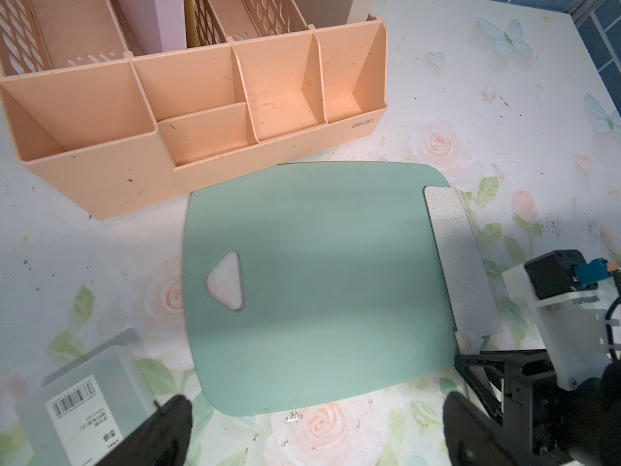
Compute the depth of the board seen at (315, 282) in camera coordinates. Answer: 28.1 centimetres.
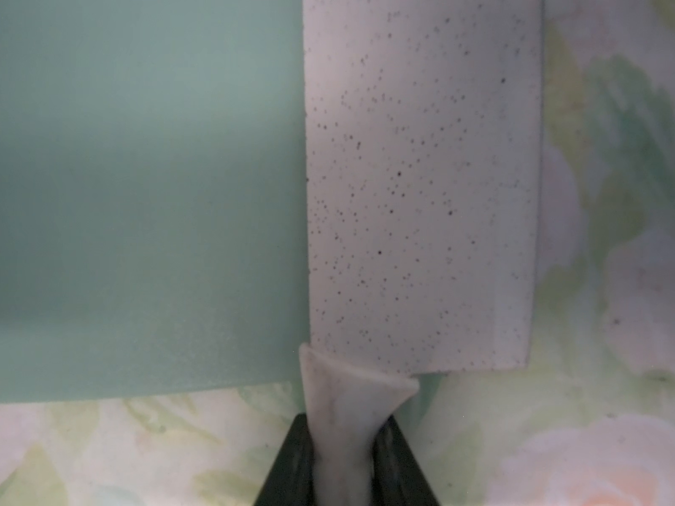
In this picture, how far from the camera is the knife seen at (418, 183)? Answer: 8.9 centimetres.
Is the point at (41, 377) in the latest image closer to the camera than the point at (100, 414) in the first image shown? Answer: Yes.
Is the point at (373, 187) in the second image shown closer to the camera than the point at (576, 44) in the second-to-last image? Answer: Yes.
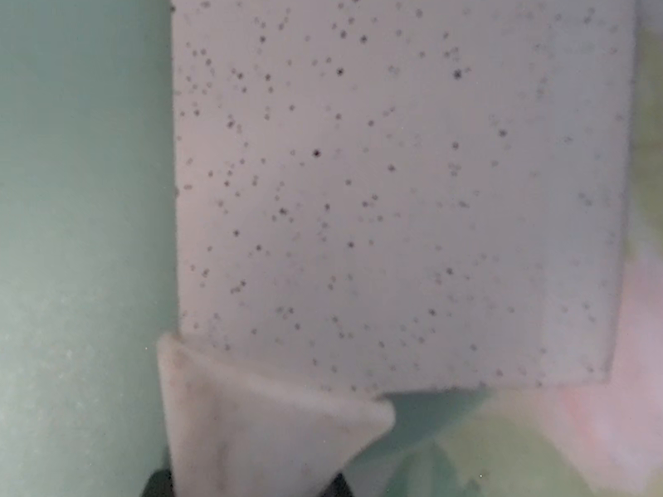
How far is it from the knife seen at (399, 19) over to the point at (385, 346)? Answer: 4.6 centimetres.
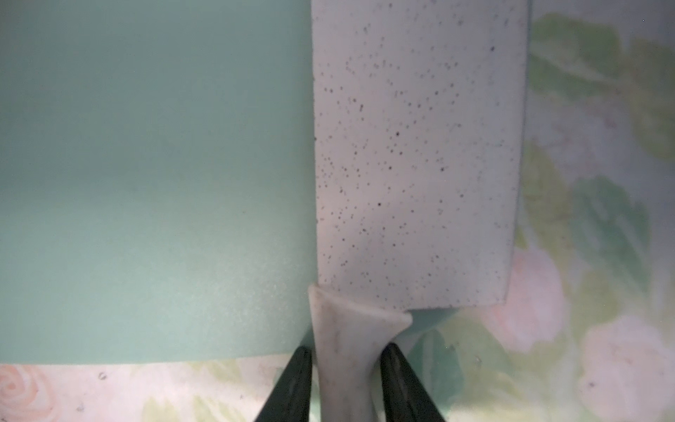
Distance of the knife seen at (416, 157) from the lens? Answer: 8.4 centimetres.
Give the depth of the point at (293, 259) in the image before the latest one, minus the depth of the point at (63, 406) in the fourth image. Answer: -3.0 centimetres.
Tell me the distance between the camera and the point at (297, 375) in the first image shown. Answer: 25.3 centimetres.
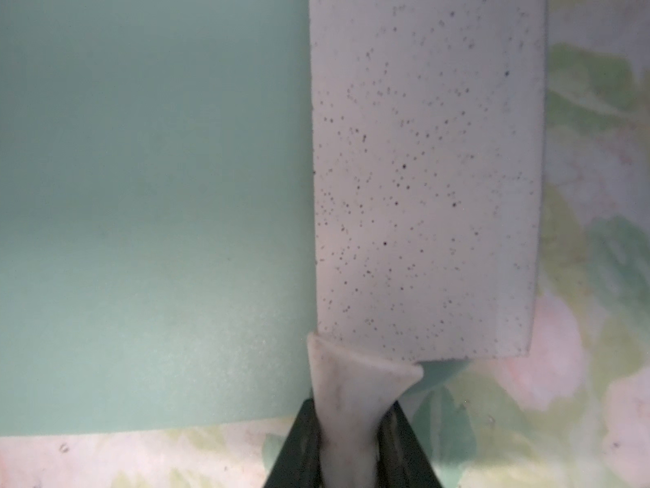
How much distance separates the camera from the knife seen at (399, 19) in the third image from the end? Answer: 8.4 centimetres.
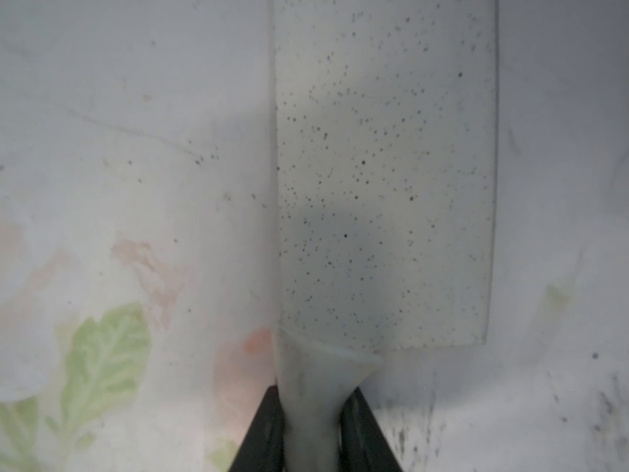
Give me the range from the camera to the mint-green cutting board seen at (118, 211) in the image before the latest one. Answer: 9.8 centimetres.
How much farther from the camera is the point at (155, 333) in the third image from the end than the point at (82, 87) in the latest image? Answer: 2.0 centimetres.
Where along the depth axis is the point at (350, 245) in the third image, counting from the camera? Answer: 8.8 centimetres.
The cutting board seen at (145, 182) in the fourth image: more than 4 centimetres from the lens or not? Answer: Yes.
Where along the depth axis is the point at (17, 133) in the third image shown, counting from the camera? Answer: 8.3 centimetres.
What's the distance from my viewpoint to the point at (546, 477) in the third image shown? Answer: 11.3 centimetres.
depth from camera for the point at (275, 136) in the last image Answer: 9.2 centimetres.
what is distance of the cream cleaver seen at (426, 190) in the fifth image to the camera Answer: 8.4 centimetres.
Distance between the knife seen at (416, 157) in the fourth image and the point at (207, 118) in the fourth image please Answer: 7.8 centimetres.
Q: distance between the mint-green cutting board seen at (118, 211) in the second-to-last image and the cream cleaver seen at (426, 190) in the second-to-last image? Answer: 10.4 centimetres.
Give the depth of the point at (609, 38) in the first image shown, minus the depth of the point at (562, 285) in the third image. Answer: 43.8 centimetres.
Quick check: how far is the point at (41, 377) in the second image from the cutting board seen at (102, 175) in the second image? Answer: 7.1 centimetres.
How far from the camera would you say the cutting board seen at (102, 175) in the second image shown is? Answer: 8.8 centimetres.
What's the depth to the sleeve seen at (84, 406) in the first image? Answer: 19.8 centimetres.
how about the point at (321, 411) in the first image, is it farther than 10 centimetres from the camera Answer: Yes.
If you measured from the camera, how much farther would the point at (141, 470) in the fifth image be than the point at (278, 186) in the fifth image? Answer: 2.1 centimetres.
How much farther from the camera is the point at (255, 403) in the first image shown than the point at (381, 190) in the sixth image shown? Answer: 14.2 centimetres.
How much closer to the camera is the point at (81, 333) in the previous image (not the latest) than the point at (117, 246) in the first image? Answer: 15.0 centimetres.
